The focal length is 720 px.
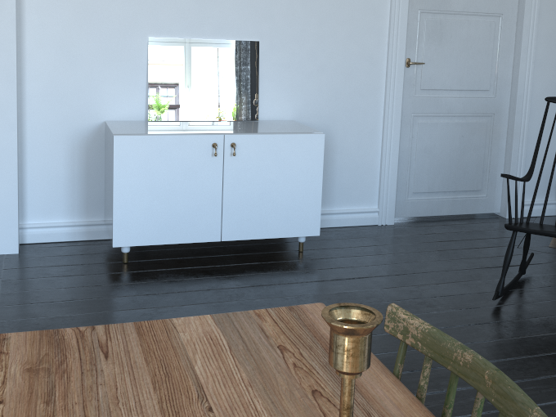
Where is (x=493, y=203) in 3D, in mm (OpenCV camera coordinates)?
(1604, -42, 5383)

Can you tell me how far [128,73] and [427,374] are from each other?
335cm

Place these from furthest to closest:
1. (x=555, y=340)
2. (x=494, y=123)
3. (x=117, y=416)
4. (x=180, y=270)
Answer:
1. (x=494, y=123)
2. (x=180, y=270)
3. (x=555, y=340)
4. (x=117, y=416)

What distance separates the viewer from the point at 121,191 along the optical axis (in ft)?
12.7

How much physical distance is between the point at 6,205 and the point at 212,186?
45.6 inches

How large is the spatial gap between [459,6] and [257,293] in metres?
2.59

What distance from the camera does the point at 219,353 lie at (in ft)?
4.68

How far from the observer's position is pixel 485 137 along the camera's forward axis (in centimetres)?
522

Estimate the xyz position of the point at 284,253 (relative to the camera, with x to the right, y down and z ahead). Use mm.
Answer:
(41, 266, 4336)

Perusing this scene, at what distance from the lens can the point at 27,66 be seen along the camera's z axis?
4.08m

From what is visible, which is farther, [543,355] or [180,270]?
[180,270]

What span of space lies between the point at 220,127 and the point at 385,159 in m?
3.94

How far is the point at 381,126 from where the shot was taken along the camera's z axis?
16.0ft

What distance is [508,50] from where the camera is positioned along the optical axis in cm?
511

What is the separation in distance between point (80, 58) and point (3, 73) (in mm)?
467

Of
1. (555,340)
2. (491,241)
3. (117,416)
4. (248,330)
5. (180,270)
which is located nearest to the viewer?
(117,416)

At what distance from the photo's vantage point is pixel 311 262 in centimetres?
420

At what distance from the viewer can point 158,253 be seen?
14.0 feet

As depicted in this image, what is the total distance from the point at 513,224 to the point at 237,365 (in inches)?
105

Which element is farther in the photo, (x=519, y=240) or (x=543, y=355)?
(x=519, y=240)

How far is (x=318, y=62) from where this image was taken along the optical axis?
463cm

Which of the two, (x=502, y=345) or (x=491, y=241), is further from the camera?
(x=491, y=241)

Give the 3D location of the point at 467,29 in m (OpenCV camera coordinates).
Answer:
(1.33, -1.26, 4.96)
